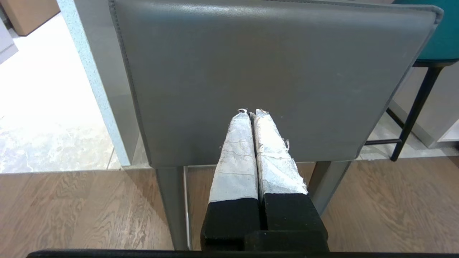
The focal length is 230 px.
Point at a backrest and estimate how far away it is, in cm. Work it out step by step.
Location: (306, 59)
Edge pixels: (129, 83), (398, 83)
Apparent span = 398 - 129 = 269 px
True span ≈ 35.8 cm
Distance from the camera = focal length · true span / apparent span = 230 · 35.8 / 269 = 30.6 cm
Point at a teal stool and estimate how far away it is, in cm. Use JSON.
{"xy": [439, 56], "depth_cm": 76.0}
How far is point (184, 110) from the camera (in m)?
0.32
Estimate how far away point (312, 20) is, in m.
0.25
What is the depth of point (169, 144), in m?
0.36
